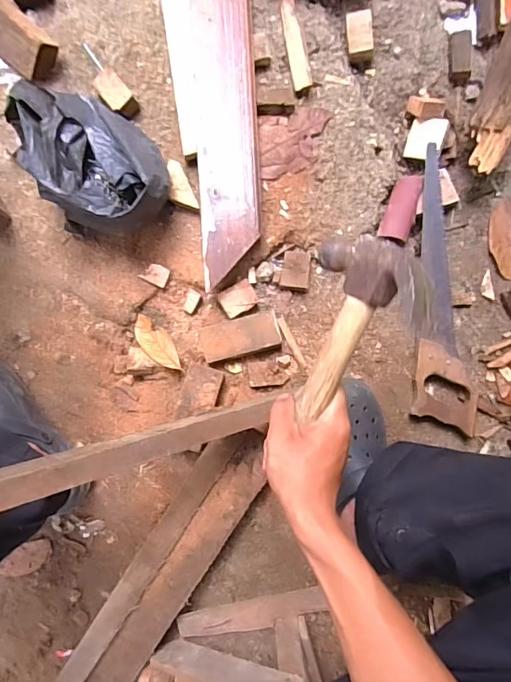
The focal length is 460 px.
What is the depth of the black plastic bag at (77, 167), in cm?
62.8
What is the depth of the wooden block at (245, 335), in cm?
70.3
